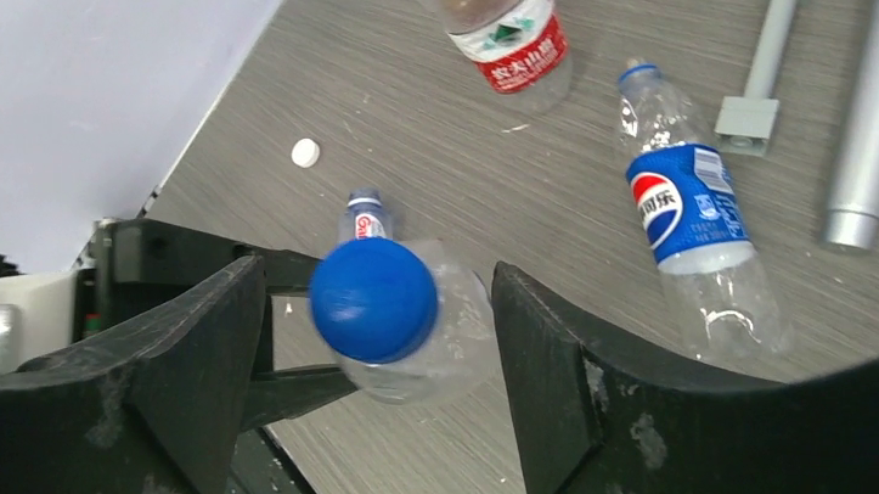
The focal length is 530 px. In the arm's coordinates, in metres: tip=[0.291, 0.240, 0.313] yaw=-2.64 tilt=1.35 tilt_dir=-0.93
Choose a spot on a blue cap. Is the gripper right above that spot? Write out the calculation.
Blue cap: at (372, 298)
Where the gripper would land: (375, 272)
Offset right in the picture ≈ 0.012 m
Offset up in the picture ≈ -0.013 m
Picture right, in the arm's axes = (cos(yaw), sin(yaw)) = (cos(-2.64), sin(-2.64)) = (-0.877, -0.481)
Picture up, in the arm's axes = (-sin(yaw), cos(yaw)) = (0.481, -0.877)
Move = offset right * picture right + offset up * picture up = 0.012 * (-0.877, -0.481) + (-0.013) * (0.481, -0.877) = (-0.017, 0.006) m
Goal = tip + move = (0.291, 0.240) + (-0.017, 0.006) = (0.274, 0.246) m
Length of the move = sqrt((-0.017)^2 + 0.006^2) = 0.018 m
Lined up (within 0.02 m)? 0.018 < 0.02, so yes
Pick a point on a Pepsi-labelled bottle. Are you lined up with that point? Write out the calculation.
Pepsi-labelled bottle: at (689, 212)
Where the gripper would land: (375, 272)
Offset right in the picture ≈ 0.088 m
Offset up in the picture ≈ 0.094 m
Picture right, in the arm's axes = (cos(yaw), sin(yaw)) = (cos(-2.64), sin(-2.64)) = (-0.877, -0.481)
Picture up, in the arm's axes = (-sin(yaw), cos(yaw)) = (0.481, -0.877)
Move = offset right * picture right + offset up * picture up = 0.088 * (-0.877, -0.481) + 0.094 * (0.481, -0.877) = (-0.032, -0.125) m
Goal = tip + move = (0.291, 0.240) + (-0.032, -0.125) = (0.259, 0.115) m
Length of the move = sqrt((-0.032)^2 + (-0.125)^2) = 0.129 m
Lined up (within 0.02 m)? 0.129 >= 0.02, so no
